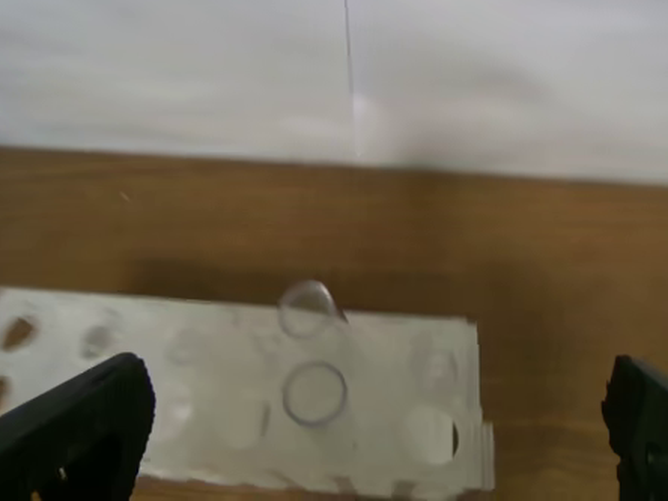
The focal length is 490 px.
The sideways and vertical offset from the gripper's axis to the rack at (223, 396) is 5.2 cm to the left and 5.1 cm down.
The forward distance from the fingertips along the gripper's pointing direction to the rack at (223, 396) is 4.5 cm.
